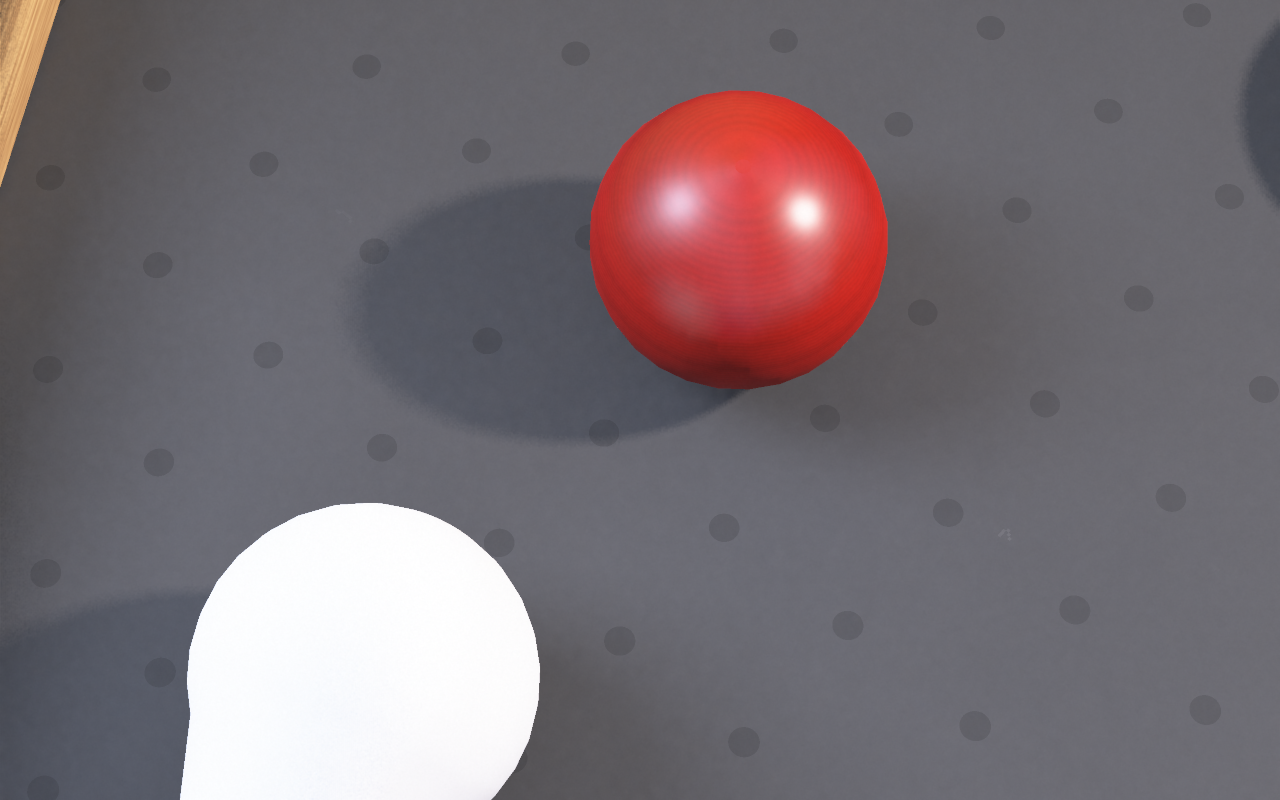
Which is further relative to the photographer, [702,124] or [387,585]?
[702,124]

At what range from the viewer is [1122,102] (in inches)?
18.29

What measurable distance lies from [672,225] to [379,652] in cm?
7.5

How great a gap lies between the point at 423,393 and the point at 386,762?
80 millimetres

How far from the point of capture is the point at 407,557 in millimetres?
385

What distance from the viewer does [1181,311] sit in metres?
0.449

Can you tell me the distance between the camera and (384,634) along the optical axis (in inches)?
14.88

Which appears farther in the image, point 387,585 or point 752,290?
point 752,290

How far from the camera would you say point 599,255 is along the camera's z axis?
42.2 cm

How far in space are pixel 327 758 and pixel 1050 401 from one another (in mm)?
128

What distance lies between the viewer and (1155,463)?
0.439m

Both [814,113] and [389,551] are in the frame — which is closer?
[389,551]

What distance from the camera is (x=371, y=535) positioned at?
387 mm

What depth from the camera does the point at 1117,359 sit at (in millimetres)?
446

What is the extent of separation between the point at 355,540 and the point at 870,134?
120 millimetres

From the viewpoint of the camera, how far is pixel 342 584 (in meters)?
0.381

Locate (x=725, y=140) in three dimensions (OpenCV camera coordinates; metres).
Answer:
(0.012, -0.036, 0.413)

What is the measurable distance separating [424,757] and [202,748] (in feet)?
0.096

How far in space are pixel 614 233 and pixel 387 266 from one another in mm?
49

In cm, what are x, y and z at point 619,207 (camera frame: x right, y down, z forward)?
(-0.3, -2.7, 41.7)

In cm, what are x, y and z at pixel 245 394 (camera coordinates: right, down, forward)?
(-5.8, -0.1, 44.3)
